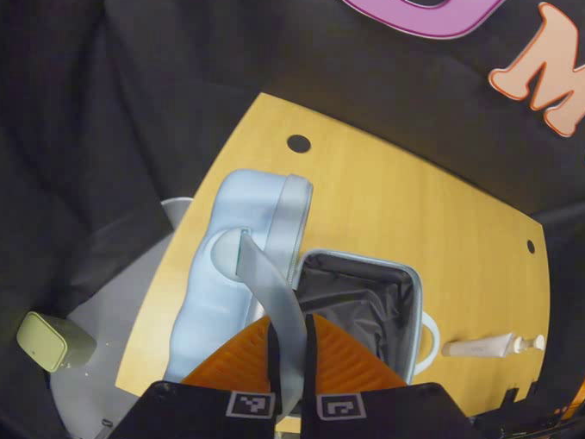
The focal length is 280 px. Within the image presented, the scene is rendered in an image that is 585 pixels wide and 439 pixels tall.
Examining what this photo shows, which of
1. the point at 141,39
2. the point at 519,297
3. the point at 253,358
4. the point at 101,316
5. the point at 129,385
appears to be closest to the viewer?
the point at 253,358

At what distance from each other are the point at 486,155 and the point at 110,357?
54.70 inches

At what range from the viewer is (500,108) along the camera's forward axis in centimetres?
41.8

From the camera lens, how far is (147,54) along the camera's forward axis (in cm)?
46.1

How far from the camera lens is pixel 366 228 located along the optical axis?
1.735ft

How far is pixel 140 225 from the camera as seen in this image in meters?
0.899

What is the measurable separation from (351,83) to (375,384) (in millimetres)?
588

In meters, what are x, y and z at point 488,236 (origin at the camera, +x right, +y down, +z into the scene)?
(0.543, 0.062, 0.623)

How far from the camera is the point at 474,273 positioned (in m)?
0.555

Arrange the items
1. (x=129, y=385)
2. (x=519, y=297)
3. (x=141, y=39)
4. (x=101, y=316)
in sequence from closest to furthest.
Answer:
(x=129, y=385)
(x=141, y=39)
(x=519, y=297)
(x=101, y=316)

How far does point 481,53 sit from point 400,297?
526 mm

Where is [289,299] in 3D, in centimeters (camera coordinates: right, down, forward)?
(-0.2, 4.0, 11.8)

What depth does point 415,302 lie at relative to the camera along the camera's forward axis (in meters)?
0.363

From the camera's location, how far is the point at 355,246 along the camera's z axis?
503 mm

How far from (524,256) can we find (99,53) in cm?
130.8

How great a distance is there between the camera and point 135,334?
32.9 centimetres

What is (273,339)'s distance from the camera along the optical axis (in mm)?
112

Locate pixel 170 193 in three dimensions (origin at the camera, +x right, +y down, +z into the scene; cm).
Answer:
(-51.7, -11.9, 107.8)

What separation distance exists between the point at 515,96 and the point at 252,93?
0.616 m

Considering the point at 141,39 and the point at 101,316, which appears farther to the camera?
the point at 101,316

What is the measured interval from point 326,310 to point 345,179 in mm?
309

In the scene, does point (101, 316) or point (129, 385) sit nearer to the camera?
point (129, 385)

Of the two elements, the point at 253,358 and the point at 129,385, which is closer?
the point at 253,358
